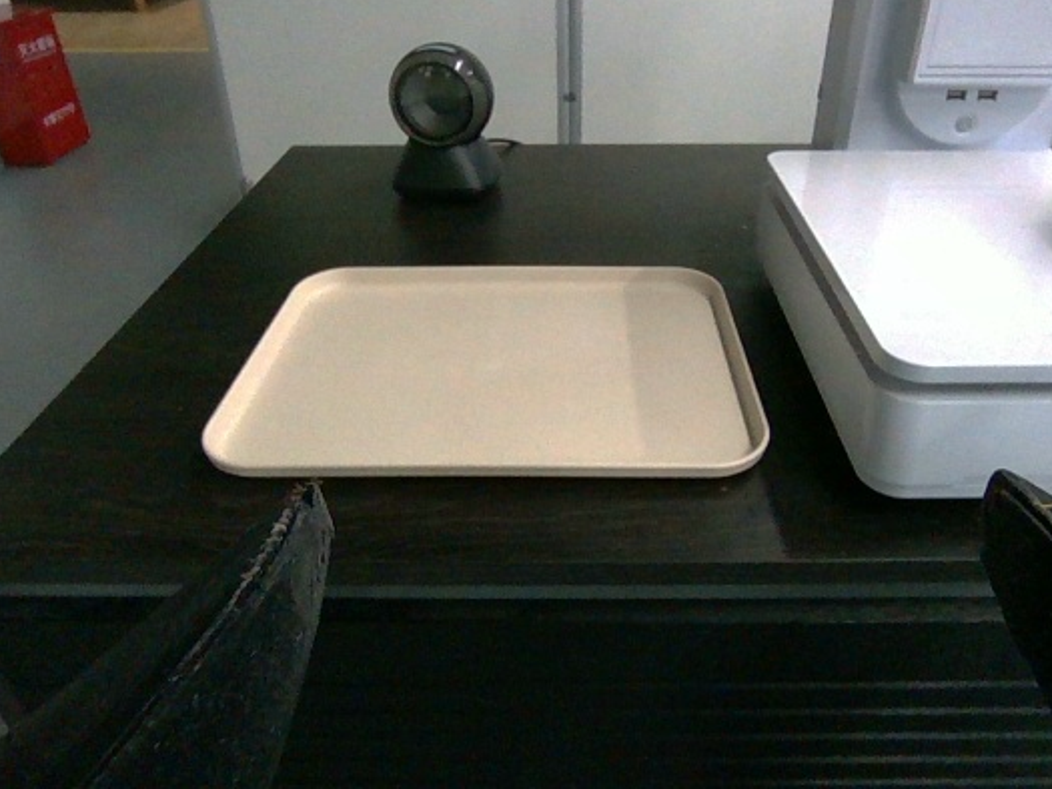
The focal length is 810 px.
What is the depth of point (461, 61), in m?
0.694
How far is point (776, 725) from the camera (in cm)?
40.7
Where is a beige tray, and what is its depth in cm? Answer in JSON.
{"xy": [491, 369], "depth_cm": 49.7}
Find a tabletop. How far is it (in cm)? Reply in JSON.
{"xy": [141, 429], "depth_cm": 45.0}
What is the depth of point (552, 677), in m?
0.388
